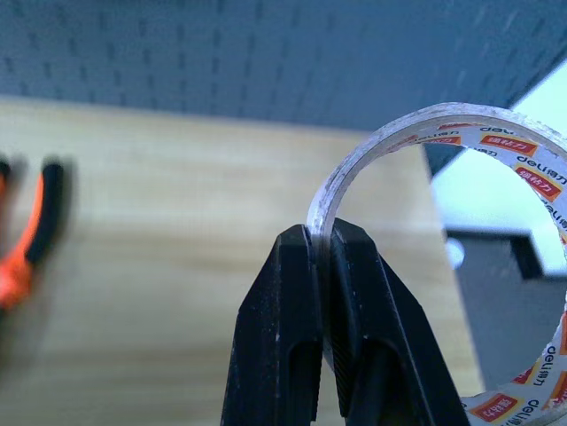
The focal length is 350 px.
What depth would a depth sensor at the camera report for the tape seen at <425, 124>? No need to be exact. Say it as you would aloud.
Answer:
nine centimetres
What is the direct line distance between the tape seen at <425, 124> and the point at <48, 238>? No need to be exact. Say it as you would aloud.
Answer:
twenty-five centimetres
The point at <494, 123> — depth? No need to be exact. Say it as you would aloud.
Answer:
nine centimetres
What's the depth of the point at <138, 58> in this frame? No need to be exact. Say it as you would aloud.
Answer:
twenty-eight centimetres
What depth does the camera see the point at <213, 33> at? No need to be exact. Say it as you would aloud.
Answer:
twenty-seven centimetres
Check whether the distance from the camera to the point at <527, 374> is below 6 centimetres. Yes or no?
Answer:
no
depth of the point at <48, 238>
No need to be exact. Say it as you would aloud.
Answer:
twenty-four centimetres
